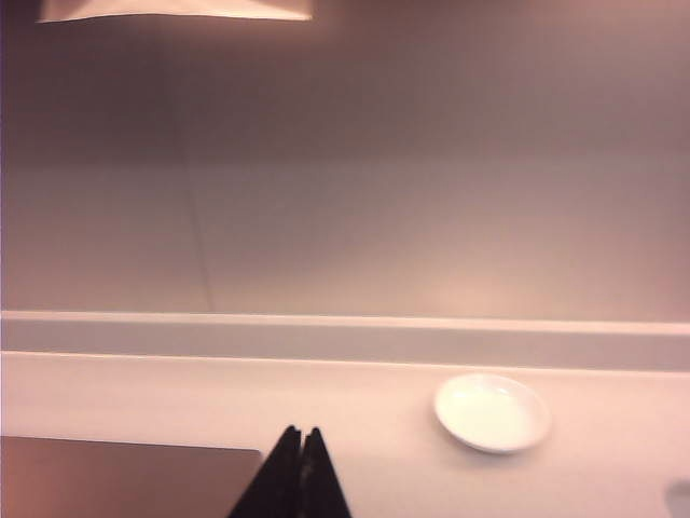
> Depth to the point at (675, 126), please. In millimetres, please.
446 mm
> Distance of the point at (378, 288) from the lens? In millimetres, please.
549 mm
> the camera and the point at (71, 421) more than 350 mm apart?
yes
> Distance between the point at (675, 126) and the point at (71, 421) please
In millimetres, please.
646 mm
